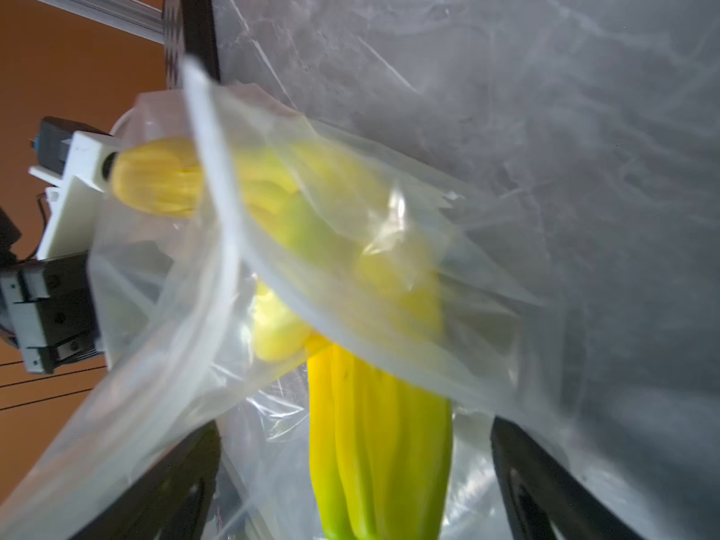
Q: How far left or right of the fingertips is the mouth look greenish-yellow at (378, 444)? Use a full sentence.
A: The sideways correction needed to align the end effector with the mouth look greenish-yellow at (378, 444) is 0.6 cm to the right.
